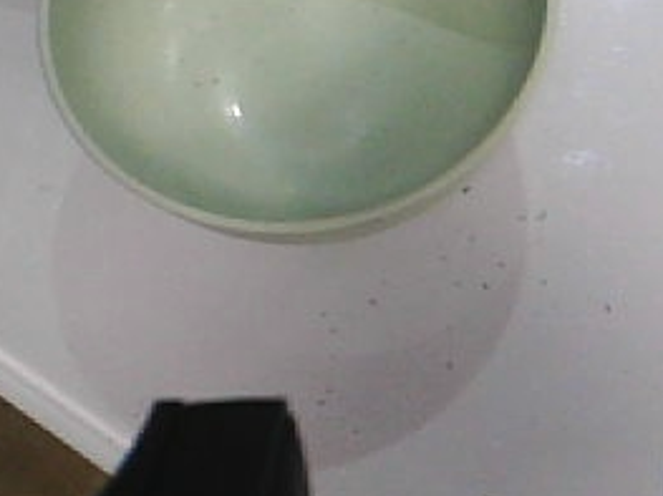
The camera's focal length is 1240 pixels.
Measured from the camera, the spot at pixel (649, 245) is 347 millimetres away.
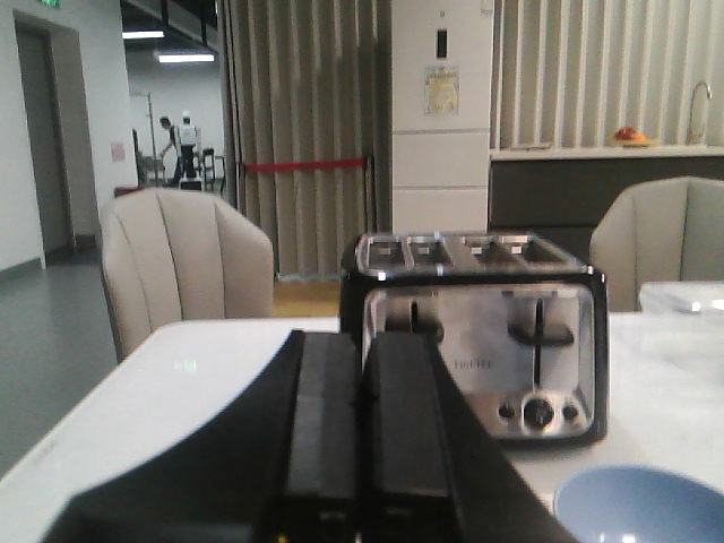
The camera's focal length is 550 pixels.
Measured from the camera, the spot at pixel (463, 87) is 3343 millimetres away.
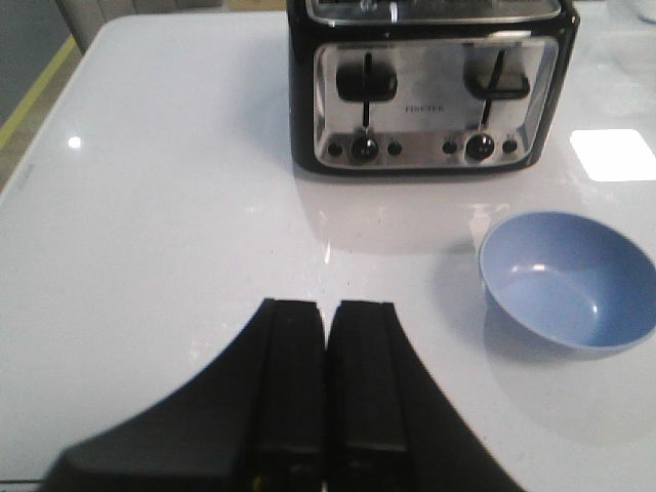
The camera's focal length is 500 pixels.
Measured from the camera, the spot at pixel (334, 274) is 459 millimetres away.
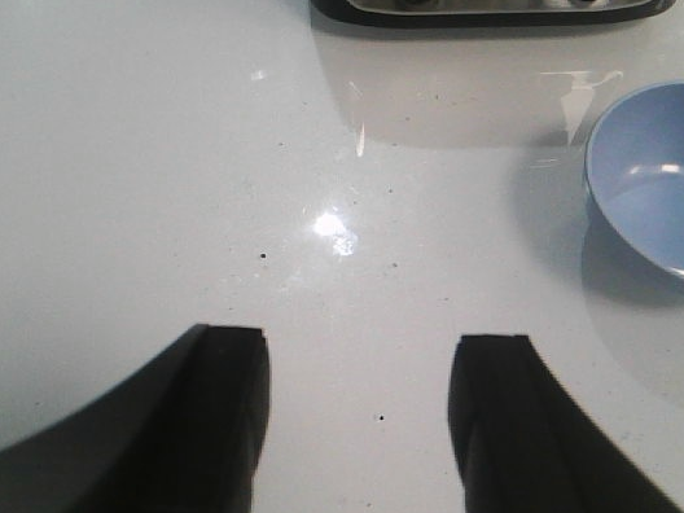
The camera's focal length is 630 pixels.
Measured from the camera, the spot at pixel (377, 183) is 399 millimetres away.
